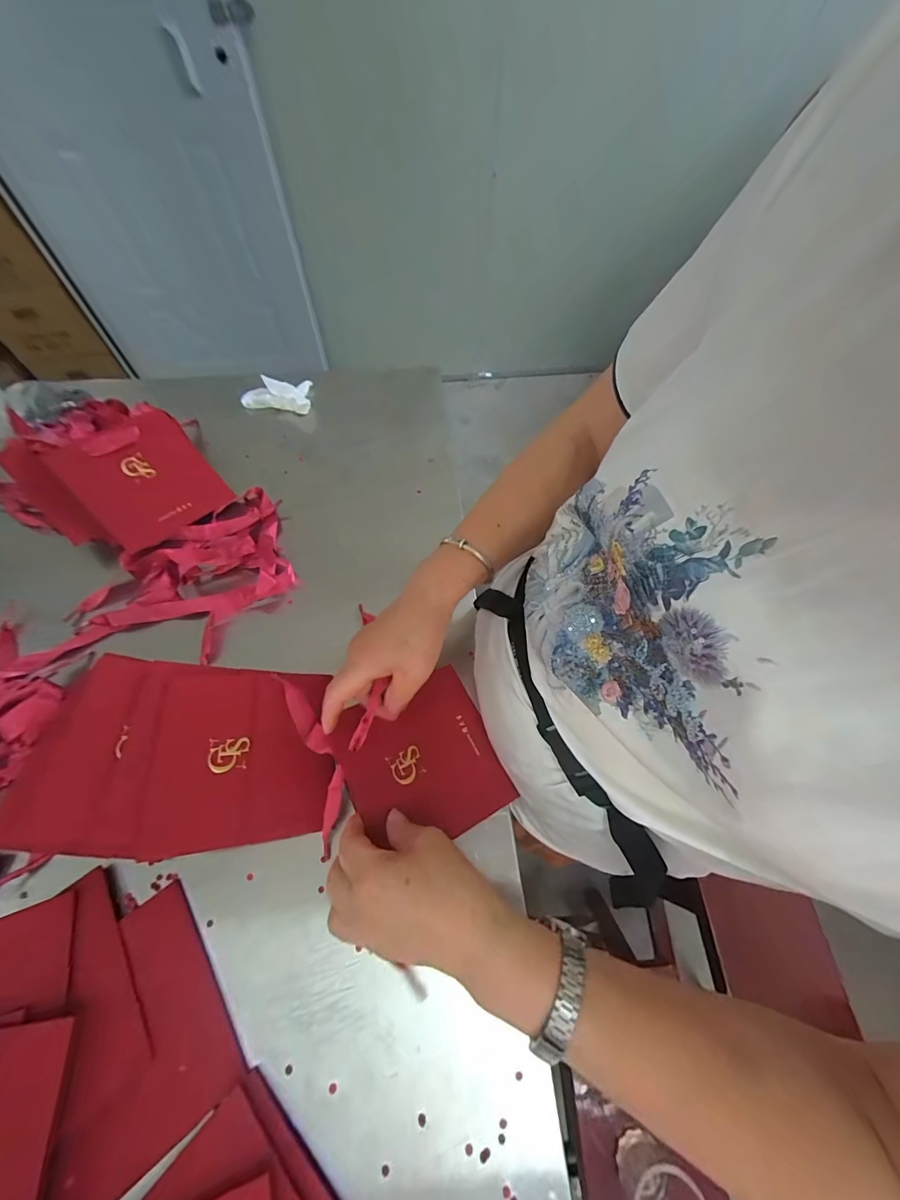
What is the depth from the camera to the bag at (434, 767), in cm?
35.3
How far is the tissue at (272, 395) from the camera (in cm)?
62.7
